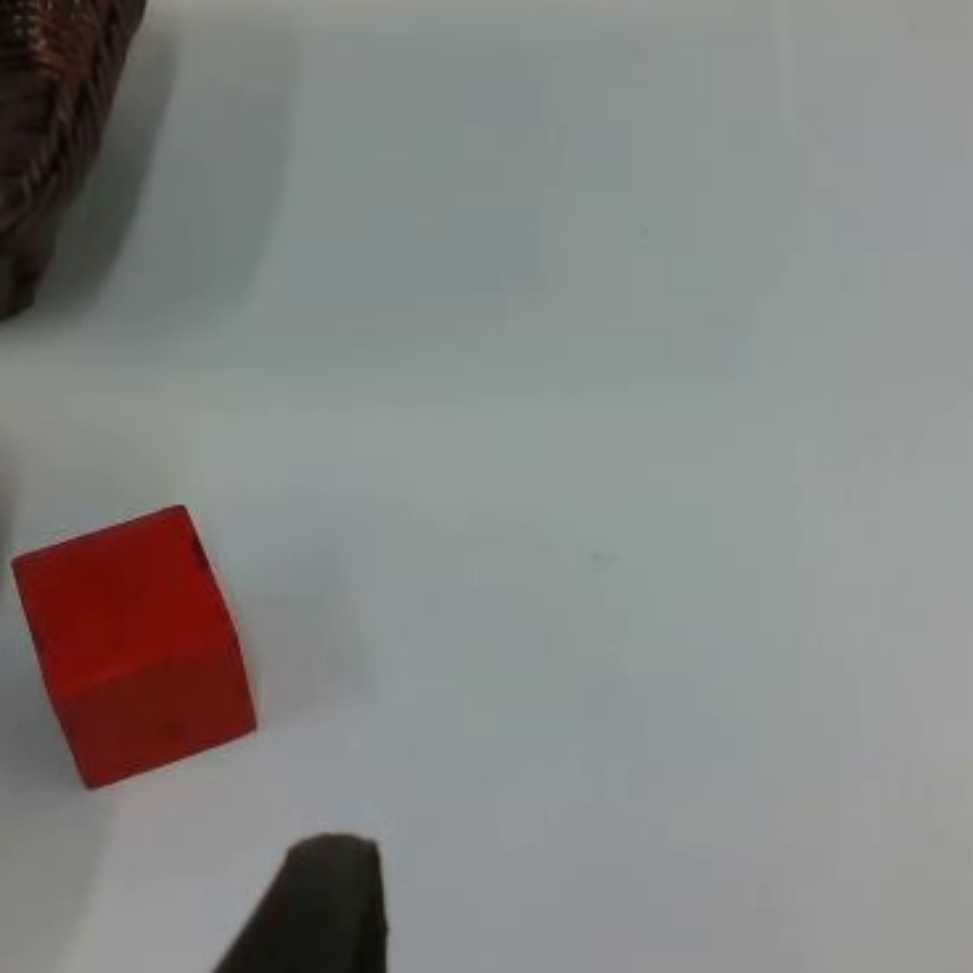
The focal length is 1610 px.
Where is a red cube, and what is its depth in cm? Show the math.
Location: (133, 643)
Endpoints: (100, 532), (174, 760)
Span in pixels = √((174 - 100)² + (760 - 532)²) = 240 px
Physical span ≈ 6.6 cm
Distance = focal length × physical span / span in pixels = 1610 × 6.6 / 240 = 44.3 cm
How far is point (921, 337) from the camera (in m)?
0.539
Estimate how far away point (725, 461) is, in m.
0.507
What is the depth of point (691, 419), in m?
0.519
